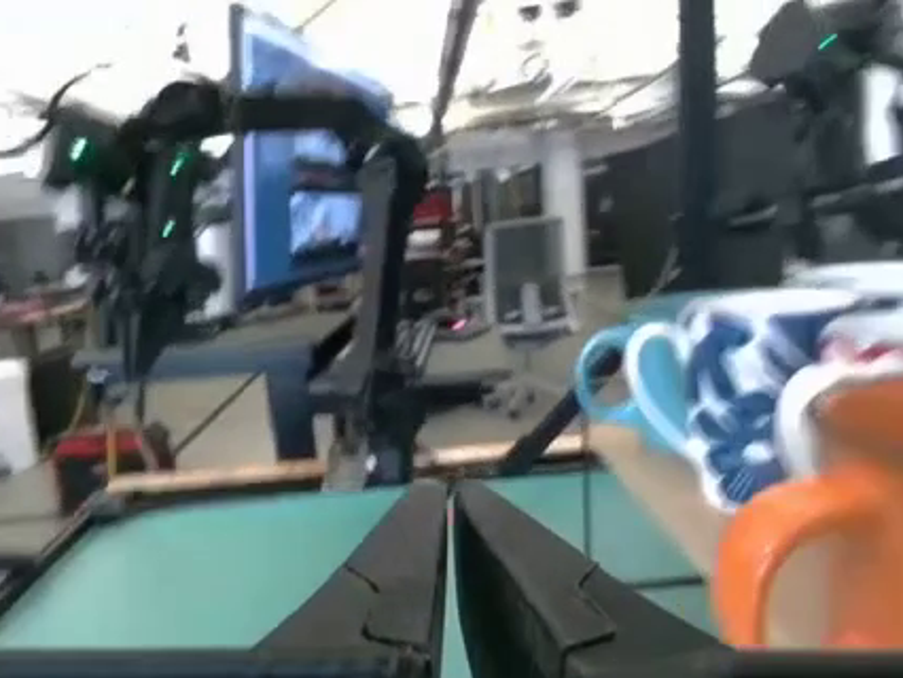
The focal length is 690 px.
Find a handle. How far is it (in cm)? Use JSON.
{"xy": [800, 509], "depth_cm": 18.5}
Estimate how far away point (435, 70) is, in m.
5.03
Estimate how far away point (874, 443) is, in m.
0.19
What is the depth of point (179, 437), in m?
3.64
